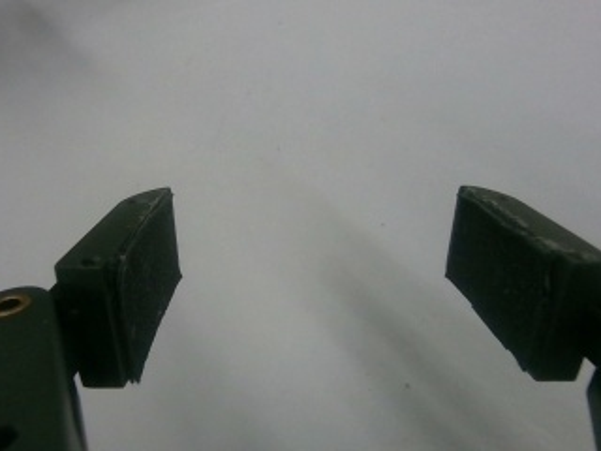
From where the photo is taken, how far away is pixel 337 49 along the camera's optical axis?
9.28 inches

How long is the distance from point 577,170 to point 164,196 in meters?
0.161

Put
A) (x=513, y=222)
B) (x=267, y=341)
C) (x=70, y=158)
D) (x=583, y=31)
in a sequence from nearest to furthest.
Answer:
(x=513, y=222) → (x=267, y=341) → (x=583, y=31) → (x=70, y=158)

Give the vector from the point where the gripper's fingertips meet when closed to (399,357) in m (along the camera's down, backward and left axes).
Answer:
(0.040, -0.032, -0.030)

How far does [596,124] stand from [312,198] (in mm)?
123

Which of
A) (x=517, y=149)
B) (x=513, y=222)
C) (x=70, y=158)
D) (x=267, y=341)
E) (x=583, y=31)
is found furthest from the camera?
(x=70, y=158)

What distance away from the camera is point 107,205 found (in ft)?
0.697

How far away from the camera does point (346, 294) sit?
0.528 feet

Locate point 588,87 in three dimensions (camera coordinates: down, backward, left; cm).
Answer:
(-6.2, -18.6, -12.9)

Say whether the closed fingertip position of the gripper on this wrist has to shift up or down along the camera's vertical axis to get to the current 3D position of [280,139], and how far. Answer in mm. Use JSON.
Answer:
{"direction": "up", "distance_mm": 50}

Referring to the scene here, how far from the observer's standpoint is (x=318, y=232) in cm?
17.8

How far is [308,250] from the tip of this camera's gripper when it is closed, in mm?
62

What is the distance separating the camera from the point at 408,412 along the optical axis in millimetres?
135

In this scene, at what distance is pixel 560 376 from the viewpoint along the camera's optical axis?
0.077 metres

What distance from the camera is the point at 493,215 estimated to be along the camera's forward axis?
3.43 inches

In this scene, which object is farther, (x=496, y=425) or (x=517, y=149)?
(x=517, y=149)

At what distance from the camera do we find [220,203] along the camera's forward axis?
0.647 feet

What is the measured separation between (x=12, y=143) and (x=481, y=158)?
0.282 meters

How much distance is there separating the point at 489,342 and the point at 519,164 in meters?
0.078

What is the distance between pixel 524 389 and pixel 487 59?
157 millimetres

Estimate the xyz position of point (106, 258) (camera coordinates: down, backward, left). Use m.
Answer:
(0.006, -0.070, 0.034)

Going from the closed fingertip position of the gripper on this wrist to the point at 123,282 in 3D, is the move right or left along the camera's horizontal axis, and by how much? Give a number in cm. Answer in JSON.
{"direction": "left", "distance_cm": 3.6}

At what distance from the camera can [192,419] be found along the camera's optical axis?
148mm

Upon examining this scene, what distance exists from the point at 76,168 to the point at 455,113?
0.688 feet

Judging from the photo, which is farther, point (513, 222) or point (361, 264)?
point (361, 264)

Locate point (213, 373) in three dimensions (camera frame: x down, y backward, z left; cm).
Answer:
(5.7, -15.6, 3.4)
